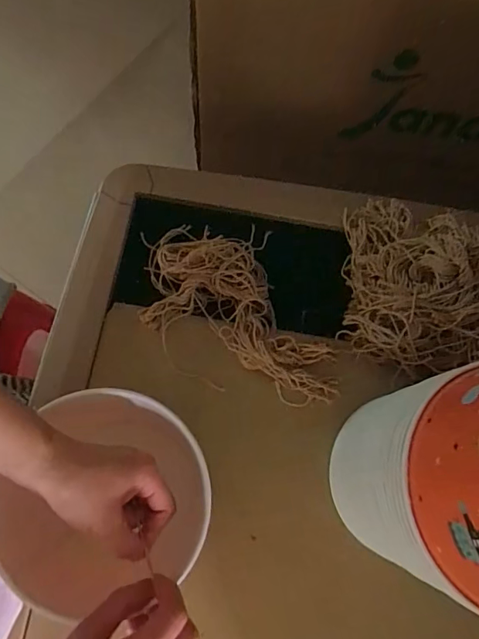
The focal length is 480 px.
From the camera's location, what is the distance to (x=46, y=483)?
1.048ft

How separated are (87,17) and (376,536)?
1.754 m

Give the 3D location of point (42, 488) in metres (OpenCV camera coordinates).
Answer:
(-0.132, 0.113, 0.320)

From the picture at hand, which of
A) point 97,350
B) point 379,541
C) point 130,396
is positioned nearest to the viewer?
point 130,396

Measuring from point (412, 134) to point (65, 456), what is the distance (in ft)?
2.096

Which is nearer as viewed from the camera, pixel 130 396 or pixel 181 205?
pixel 130 396

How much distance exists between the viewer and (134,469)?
1.134 feet

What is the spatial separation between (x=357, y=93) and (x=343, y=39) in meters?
0.086

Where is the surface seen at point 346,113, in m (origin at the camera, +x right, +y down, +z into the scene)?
(0.148, -0.285, 0.661)

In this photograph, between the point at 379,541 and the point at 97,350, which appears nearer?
the point at 379,541

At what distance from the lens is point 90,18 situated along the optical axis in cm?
157.6

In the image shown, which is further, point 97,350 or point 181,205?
point 181,205

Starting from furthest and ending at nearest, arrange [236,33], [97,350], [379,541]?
[236,33], [97,350], [379,541]

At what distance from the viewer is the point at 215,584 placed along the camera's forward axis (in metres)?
0.460

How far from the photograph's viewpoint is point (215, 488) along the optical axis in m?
0.491

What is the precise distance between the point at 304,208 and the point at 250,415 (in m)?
0.255

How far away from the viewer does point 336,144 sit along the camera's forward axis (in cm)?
72.5

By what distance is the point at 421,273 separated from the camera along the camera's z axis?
1.613 ft

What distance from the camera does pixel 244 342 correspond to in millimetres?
512

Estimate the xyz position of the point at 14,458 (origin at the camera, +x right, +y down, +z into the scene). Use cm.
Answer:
(-15.1, 9.3, 32.0)

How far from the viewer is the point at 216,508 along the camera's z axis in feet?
1.591

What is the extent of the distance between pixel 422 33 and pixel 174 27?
3.385 feet

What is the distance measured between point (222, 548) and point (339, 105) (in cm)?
56.5
